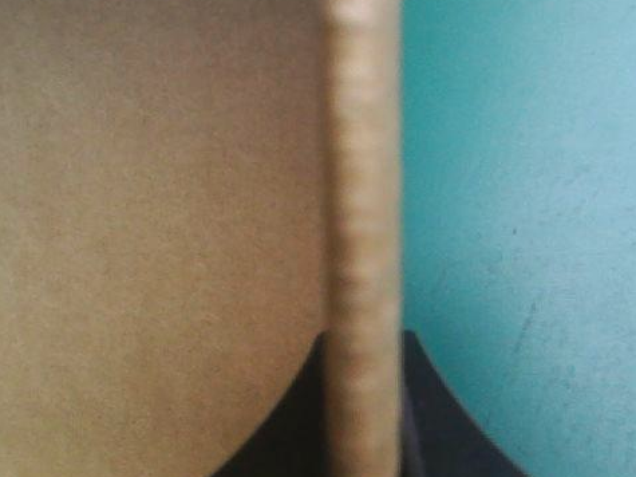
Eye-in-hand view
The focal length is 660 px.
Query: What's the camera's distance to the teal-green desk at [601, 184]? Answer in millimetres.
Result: 320mm, roughly.
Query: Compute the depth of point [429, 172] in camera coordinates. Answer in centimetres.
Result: Roughly 35.1cm.
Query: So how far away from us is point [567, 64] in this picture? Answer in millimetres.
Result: Point [567, 64] sits about 343mm away.
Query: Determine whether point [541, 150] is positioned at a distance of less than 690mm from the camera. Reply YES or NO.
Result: YES
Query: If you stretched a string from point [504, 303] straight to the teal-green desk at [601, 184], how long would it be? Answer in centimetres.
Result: 7.7cm
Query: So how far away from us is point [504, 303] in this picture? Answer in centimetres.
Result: Approximately 31.7cm.
